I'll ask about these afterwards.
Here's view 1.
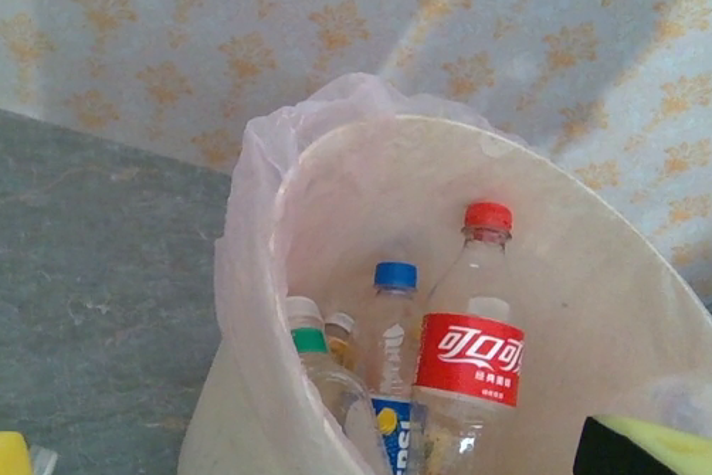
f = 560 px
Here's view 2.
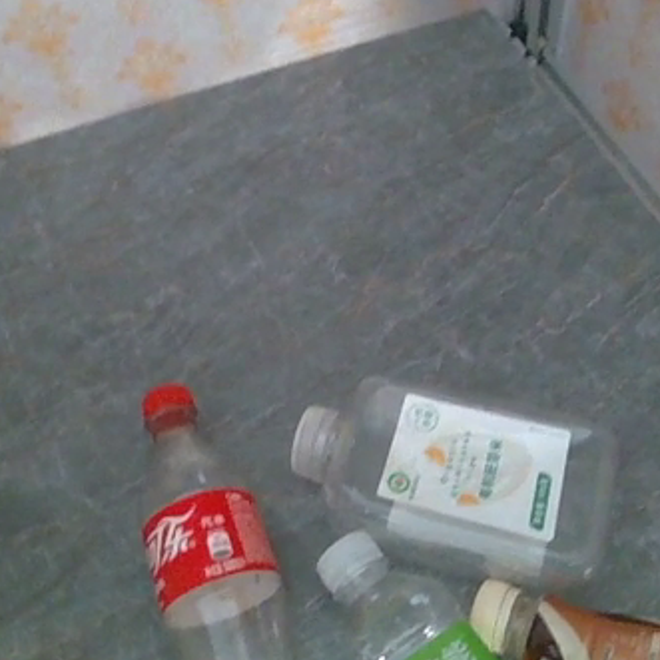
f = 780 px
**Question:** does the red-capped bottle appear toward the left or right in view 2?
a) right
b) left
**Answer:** b) left

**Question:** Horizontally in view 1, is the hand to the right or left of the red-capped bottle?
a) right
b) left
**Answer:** b) left

